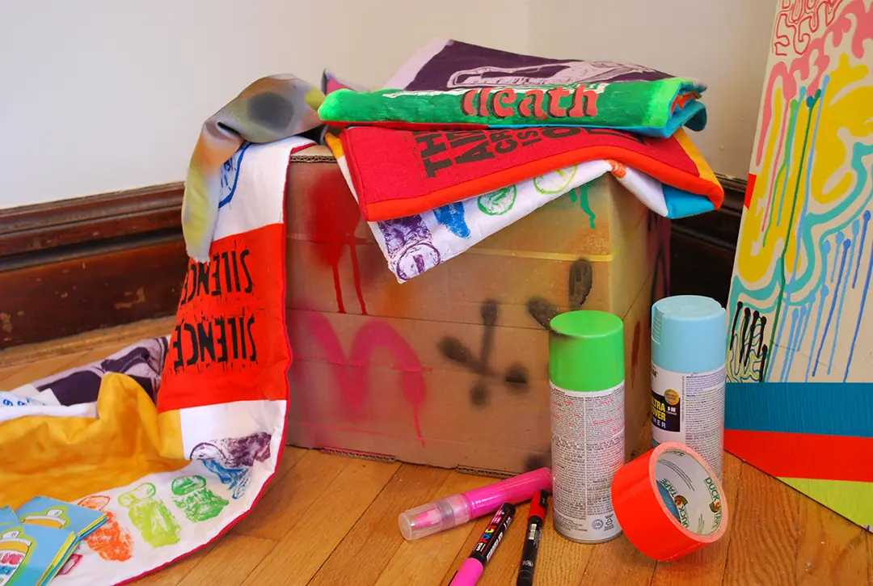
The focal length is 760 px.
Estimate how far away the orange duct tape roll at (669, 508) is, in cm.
66.2
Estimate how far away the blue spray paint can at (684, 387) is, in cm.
71.1
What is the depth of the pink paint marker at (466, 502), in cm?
74.7
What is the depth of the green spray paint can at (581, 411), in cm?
67.9
